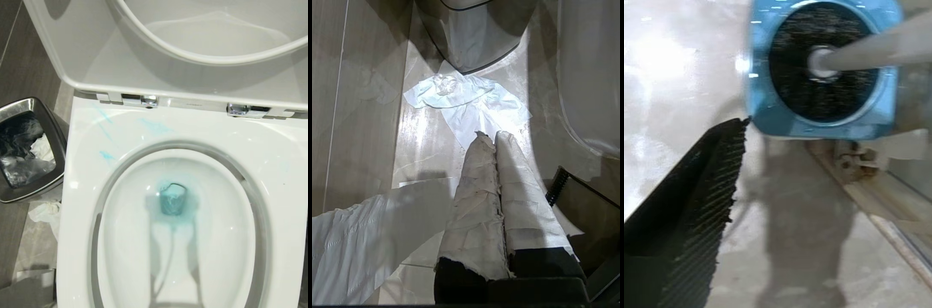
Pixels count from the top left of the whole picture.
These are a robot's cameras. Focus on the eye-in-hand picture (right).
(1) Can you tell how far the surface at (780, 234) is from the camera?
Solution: 48.4 cm.
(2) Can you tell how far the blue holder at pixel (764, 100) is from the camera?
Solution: 27.8 cm.
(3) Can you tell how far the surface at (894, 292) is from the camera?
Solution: 50.7 cm.
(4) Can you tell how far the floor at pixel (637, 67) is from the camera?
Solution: 43.2 cm.
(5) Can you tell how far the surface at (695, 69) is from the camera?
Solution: 43.8 cm.
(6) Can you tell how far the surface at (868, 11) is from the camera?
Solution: 27.8 cm.
